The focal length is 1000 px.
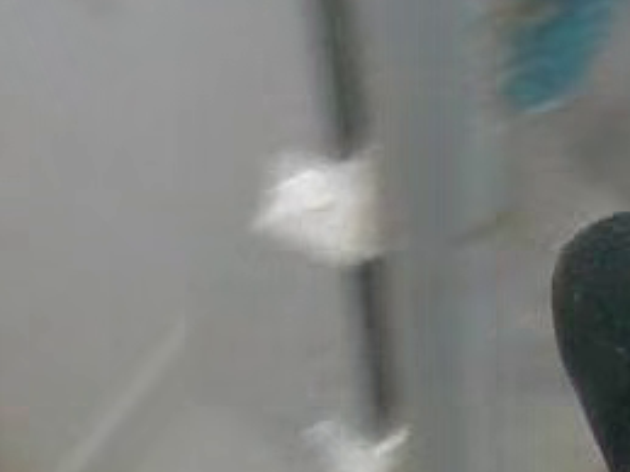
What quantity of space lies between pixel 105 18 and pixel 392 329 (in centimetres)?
13.9

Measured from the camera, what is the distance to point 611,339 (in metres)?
0.095

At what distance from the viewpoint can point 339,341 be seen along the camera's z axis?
1.138ft

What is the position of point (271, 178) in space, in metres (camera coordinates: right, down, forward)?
(-0.015, -0.018, 0.315)

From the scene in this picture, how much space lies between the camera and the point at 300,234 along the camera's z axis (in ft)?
1.058

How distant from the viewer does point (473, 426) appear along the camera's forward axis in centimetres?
34.3

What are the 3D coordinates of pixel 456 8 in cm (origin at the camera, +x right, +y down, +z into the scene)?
(3.3, -5.5, 24.3)

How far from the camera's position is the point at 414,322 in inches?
12.78

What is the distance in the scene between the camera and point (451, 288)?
0.305m

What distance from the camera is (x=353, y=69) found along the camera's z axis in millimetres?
273

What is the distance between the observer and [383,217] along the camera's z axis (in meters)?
0.302

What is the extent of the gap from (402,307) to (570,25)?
0.333ft

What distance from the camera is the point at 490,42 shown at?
0.814ft

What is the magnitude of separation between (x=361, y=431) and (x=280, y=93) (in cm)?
14.8

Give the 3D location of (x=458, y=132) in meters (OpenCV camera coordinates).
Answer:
(0.037, -0.027, 0.266)
